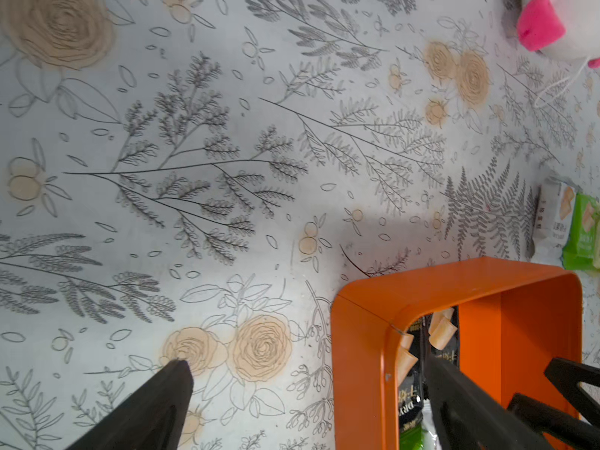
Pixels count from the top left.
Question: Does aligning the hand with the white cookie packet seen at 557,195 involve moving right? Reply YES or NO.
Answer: YES

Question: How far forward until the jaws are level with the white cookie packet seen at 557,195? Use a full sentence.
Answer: The approach depth from the fingertips to the white cookie packet seen at 557,195 is about 17.4 cm.

